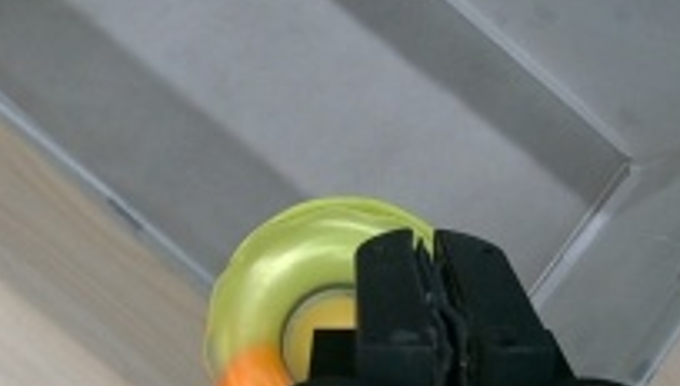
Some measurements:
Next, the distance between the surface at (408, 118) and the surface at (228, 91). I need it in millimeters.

126 millimetres.

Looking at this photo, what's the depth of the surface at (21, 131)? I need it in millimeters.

300 millimetres.

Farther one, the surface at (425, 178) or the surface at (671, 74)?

The surface at (425, 178).

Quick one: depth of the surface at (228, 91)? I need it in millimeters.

507 millimetres.

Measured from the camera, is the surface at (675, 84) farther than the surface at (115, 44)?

No.

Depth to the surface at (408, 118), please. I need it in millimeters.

514 millimetres.

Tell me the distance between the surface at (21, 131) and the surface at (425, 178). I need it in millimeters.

281 millimetres.

